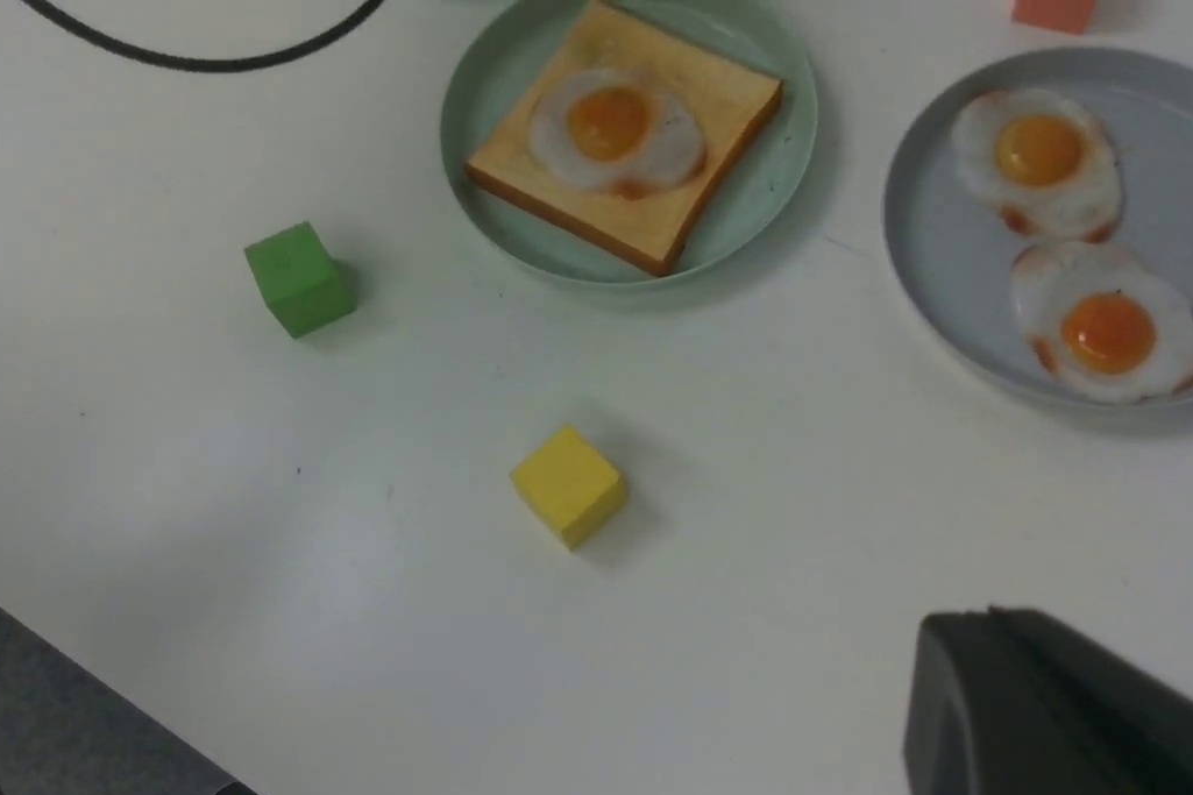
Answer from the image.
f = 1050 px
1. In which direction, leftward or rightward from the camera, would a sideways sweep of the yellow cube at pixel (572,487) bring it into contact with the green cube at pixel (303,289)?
Leftward.
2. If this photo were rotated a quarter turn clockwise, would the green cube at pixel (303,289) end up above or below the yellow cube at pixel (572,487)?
Above.
